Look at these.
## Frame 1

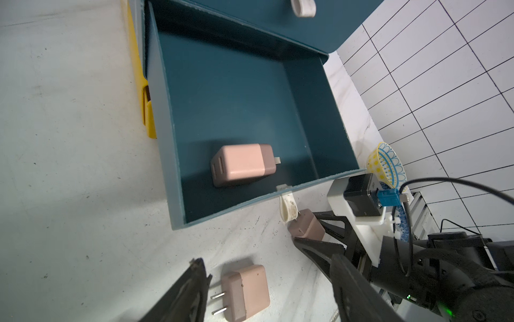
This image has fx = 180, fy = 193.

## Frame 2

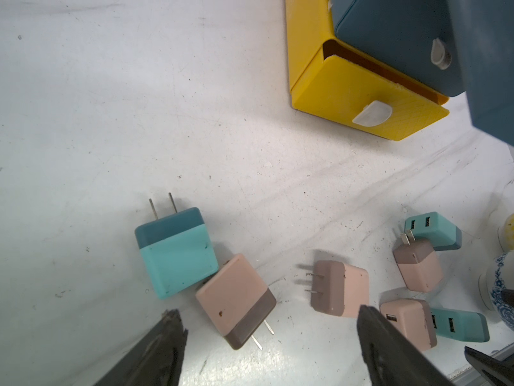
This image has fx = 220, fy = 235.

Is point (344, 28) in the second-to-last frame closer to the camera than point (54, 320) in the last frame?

no

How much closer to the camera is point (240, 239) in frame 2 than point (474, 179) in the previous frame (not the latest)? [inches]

12.9

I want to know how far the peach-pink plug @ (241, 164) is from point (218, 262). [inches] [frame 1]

5.4

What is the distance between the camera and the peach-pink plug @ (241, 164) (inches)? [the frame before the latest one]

5.1

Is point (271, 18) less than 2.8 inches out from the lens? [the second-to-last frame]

no

